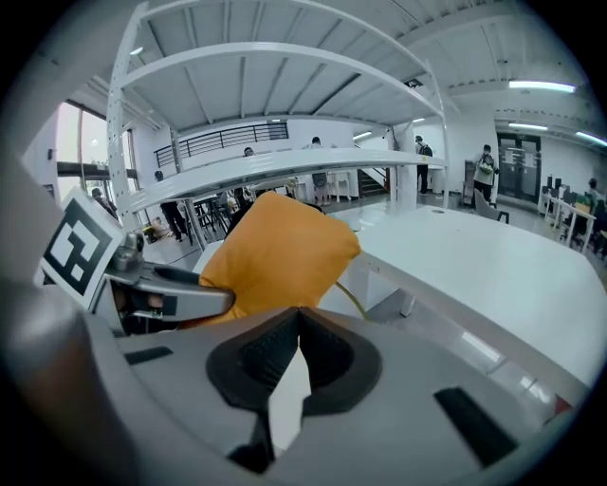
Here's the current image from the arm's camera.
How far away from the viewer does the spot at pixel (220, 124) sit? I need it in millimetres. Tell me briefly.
Close to 678 mm.

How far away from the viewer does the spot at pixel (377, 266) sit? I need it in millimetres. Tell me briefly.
Close to 296 mm.

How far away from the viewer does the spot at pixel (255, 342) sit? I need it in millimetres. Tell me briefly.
Close to 57 mm.

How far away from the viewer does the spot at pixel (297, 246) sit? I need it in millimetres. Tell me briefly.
Close to 173 mm.

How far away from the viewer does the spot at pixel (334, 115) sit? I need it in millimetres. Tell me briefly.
Close to 878 mm.

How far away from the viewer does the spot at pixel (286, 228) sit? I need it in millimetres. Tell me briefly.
Close to 179 mm.

